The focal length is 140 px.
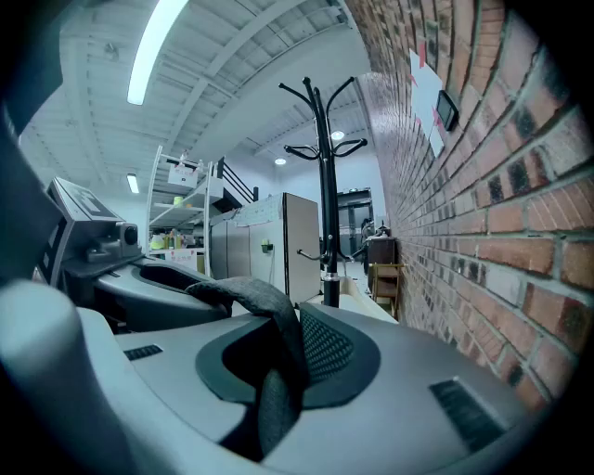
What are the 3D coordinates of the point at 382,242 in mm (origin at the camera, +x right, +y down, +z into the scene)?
(1288, 86, 1920)

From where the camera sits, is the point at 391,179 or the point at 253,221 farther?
the point at 253,221

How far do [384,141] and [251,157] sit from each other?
4954mm

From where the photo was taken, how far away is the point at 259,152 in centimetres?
514.5

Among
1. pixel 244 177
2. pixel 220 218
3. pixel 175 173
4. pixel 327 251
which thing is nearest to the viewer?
pixel 327 251

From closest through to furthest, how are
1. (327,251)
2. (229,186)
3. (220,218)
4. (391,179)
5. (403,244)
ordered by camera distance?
1. (327,251)
2. (403,244)
3. (391,179)
4. (220,218)
5. (229,186)

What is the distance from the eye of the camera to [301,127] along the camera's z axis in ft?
13.50

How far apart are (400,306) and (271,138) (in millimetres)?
6163

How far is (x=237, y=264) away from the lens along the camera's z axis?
9.156 ft

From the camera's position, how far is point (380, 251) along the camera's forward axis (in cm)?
193.8

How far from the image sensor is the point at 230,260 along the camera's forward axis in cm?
295.6

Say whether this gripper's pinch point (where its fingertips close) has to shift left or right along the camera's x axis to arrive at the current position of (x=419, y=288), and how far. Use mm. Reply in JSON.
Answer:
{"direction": "right", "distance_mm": 791}

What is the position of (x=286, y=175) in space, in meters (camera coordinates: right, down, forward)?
(-0.476, -2.655, 5.784)

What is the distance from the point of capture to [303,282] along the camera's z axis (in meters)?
2.14

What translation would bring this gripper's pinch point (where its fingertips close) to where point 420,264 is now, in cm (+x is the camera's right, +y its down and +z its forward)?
(80.3, 12.8, 61.6)

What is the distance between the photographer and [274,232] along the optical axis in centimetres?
210.8

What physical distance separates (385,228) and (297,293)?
2592mm

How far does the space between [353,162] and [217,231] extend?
507.9cm

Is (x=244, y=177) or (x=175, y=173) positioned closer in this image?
(x=175, y=173)

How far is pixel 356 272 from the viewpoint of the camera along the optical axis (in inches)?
139.70

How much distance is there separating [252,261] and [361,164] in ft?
15.87

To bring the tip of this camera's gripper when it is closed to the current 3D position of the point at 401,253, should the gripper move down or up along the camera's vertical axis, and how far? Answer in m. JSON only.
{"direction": "down", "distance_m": 0.158}

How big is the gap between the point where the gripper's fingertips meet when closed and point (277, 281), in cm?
209.7

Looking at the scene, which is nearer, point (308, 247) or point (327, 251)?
point (327, 251)

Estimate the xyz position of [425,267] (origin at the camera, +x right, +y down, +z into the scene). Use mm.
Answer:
(733, 176, 627)

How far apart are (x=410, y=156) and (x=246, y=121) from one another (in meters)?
1.75

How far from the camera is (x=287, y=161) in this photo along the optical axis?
5.77 metres
